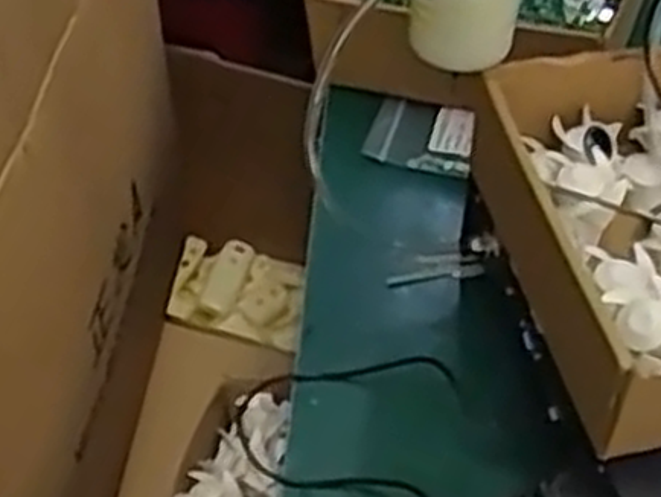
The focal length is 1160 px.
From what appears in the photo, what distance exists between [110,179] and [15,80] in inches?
7.18

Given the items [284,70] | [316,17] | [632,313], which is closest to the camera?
[632,313]

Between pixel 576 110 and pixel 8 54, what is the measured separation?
29.5 centimetres

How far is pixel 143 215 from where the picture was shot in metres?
0.826

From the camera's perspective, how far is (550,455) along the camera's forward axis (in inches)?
22.92

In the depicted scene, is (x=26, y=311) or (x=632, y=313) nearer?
(x=632, y=313)

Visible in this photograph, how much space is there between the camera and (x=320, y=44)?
77.7 centimetres

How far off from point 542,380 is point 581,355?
10.1 centimetres

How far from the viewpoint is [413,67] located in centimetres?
75.8

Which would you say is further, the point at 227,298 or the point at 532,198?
the point at 227,298

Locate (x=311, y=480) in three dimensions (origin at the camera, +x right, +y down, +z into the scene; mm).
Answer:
(-9, 116, 590)

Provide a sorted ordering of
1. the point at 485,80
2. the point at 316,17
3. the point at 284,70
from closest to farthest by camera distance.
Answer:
the point at 485,80 → the point at 316,17 → the point at 284,70

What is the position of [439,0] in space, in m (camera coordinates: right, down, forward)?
(0.051, -0.115, 0.530)

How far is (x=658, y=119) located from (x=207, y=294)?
941 millimetres

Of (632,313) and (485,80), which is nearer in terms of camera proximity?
(632,313)

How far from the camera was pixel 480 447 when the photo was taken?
1.951 ft

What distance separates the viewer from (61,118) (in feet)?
2.034

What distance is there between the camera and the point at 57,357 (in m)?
0.644

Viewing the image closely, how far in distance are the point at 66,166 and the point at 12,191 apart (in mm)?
73

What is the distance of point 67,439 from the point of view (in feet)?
2.274

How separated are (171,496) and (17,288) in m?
0.370

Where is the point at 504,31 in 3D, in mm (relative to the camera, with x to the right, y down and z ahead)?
(86, -107, 561)

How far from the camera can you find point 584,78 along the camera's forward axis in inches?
23.95
